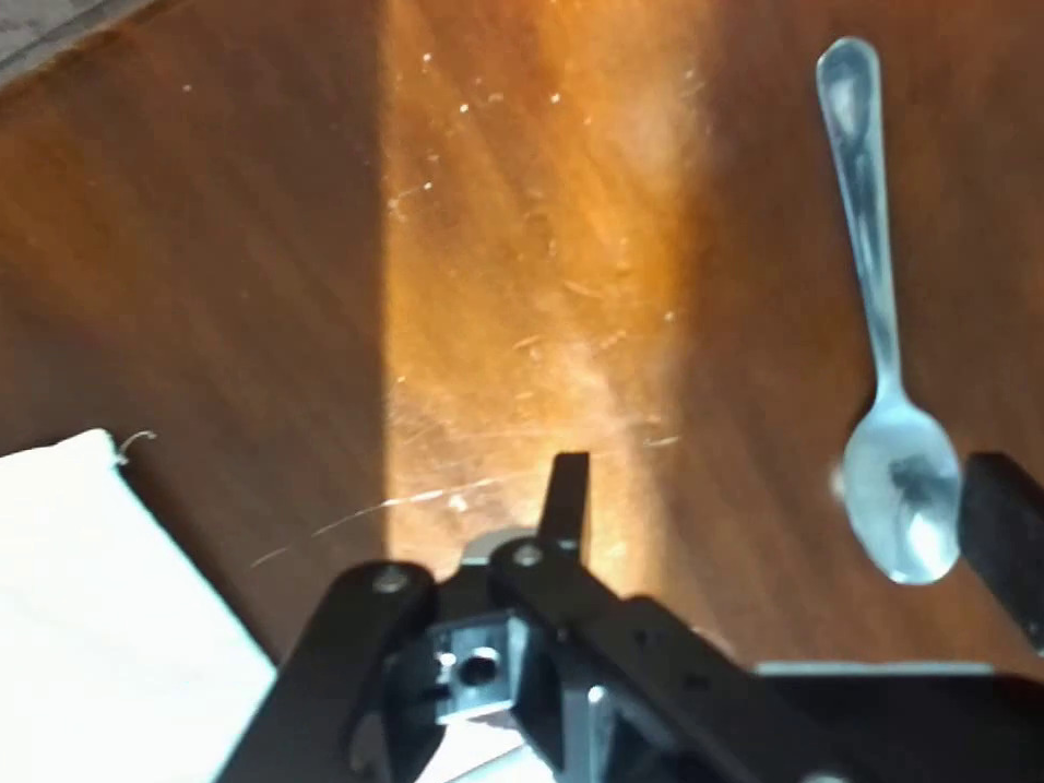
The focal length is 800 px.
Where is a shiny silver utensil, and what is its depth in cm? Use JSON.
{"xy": [900, 471], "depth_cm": 20.3}
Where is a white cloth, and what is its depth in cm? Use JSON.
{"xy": [98, 669], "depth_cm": 23.4}
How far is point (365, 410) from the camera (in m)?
0.211
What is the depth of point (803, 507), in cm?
22.0
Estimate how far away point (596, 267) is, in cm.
19.8
